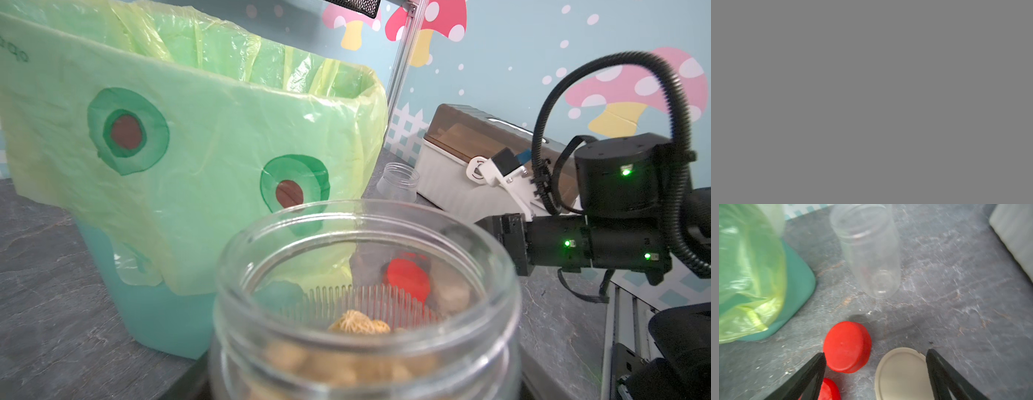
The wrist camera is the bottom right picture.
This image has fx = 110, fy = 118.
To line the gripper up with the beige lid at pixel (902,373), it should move four centimetres to the right and six centimetres down.
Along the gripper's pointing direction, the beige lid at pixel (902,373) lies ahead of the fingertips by three centimetres.
